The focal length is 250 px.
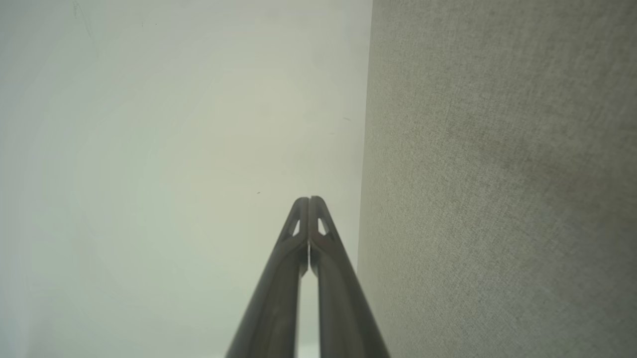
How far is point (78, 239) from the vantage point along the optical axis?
453mm
